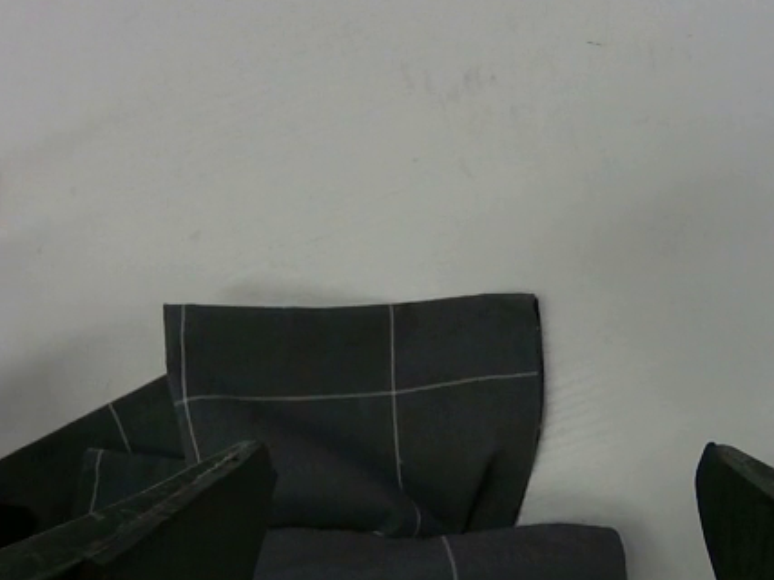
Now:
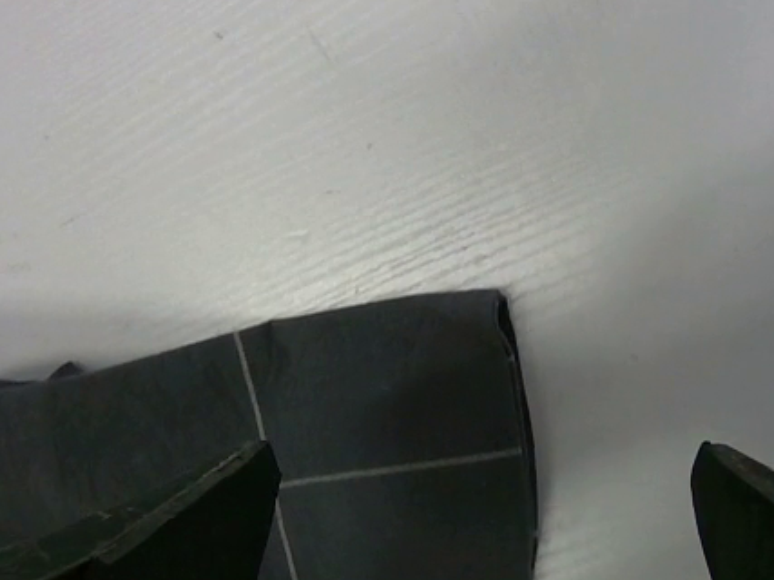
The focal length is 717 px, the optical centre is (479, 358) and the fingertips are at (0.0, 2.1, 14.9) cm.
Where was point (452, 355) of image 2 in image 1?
[505, 323]
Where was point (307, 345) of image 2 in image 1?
[428, 315]
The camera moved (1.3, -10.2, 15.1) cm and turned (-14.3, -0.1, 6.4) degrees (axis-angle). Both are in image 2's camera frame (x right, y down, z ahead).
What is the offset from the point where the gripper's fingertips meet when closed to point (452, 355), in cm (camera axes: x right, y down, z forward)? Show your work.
Same point in image 1: (505, 323)
Lens distortion: small
Corrected for the turn = (505, 323) rotated by (14.3, 0.1, -6.4) degrees = (493, 135)
Parallax in y = 135 - 355 = -220 px
Pixels from centre = 135 - 358 = -223 px
Depth = (focal length · move down - pixels from centre · move ahead) / parallax = (717 · (-10.2) - (-223) · 15.1) / (-220) = (-7313.4 - (-3367.3)) / (-220) = -3946.1 / (-220) = 17.9 cm
Right of the camera = (x - centre x) · depth / focal length = (452 - 479) · 17.9 / 717 = -0.7 cm
Down from the camera = (y - centre y) · depth / focal length = (355 - 358) · 17.9 / 717 = -0.1 cm
Offset = (right, down, depth) - fingertips = (-0.7, -0.1, 17.9) - (0.0, 2.1, 14.9) = (-0.7, -2.2, 3.0) cm
Would the fingertips close on that exact spot? no
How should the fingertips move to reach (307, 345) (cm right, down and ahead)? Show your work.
Same point in image 1: (428, 315)
Lens distortion: small
Corrected for the turn = (428, 315) rotated by (14.3, 0.1, -6.4) degrees = (412, 135)
Parallax in y = 135 - 345 = -210 px
Pixels from centre = 135 - 358 = -223 px
Depth = (focal length · move down - pixels from centre · move ahead) / parallax = (717 · (-10.2) - (-223) · 15.1) / (-210) = (-7313.4 - (-3367.3)) / (-210) = -3946.1 / (-210) = 18.8 cm
Right of the camera = (x - centre x) · depth / focal length = (307 - 479) · 18.8 / 717 = -4.5 cm
Down from the camera = (y - centre y) · depth / focal length = (345 - 358) · 18.8 / 717 = -0.3 cm
Offset = (right, down, depth) - fingertips = (-4.5, -0.3, 18.8) - (0.0, 2.1, 14.9) = (-4.5, -2.4, 3.9) cm
Would the fingertips close on that exact spot? no
